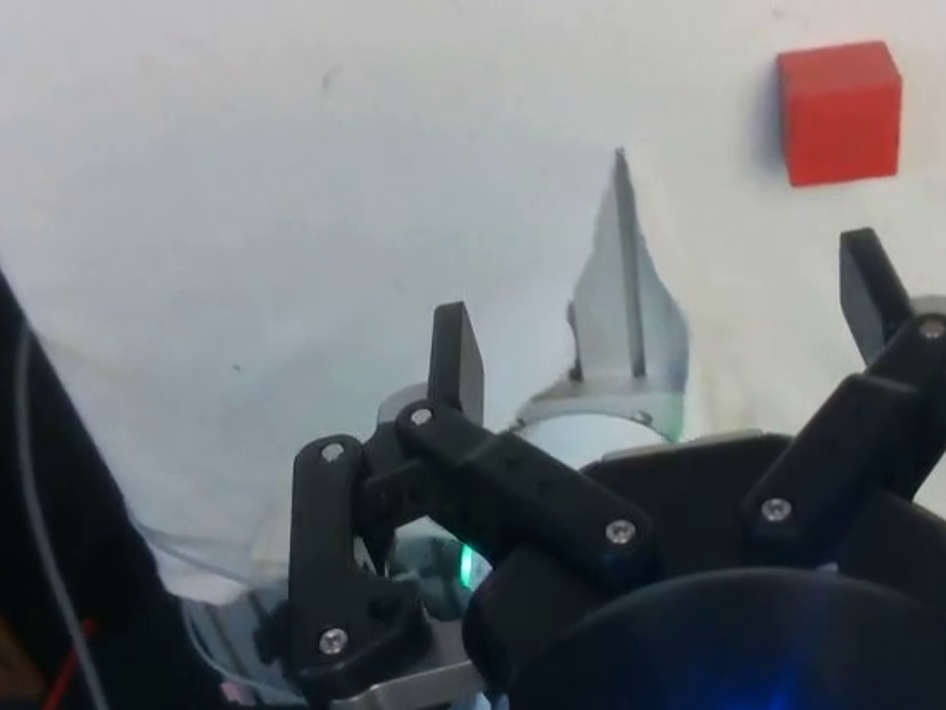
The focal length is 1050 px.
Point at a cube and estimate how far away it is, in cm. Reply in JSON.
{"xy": [838, 113], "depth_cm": 48.3}
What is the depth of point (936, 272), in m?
0.589
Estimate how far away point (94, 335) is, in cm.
67.6
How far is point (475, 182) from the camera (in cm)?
57.6
